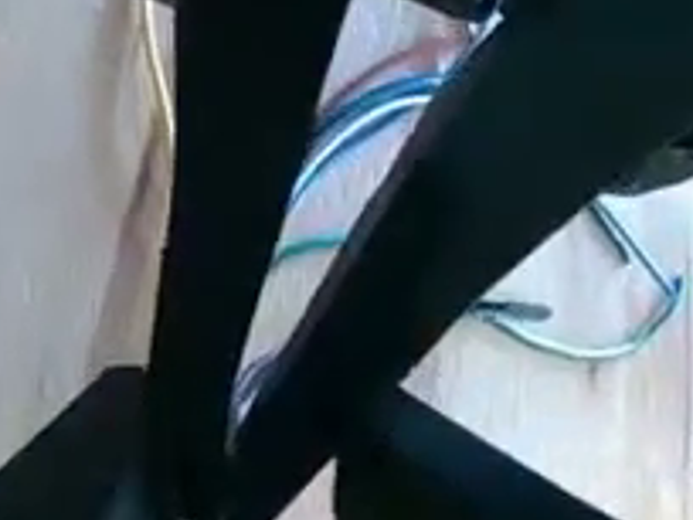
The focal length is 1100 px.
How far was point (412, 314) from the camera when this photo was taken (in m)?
0.11

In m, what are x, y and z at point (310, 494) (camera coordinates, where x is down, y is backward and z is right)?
(0.057, -0.272, -0.010)

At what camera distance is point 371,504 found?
92 mm

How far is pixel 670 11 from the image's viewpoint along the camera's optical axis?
0.332ft

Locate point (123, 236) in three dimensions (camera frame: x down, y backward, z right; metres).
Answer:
(-0.005, -0.242, -0.050)

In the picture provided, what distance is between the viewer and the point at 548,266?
0.38 metres

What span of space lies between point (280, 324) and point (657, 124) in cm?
17.5

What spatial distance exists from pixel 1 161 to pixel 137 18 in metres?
0.06

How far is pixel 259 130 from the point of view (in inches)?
4.17

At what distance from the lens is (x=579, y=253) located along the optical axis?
0.40 m

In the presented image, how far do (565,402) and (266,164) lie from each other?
0.923 feet

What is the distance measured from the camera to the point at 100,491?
7.4 cm

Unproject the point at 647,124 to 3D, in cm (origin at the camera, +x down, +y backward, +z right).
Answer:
(-1.2, -10.5, 2.6)

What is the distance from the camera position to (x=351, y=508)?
0.10 m

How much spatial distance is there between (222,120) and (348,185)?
0.656 ft

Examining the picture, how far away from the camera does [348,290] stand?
0.11 metres

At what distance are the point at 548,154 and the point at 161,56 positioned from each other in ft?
0.56
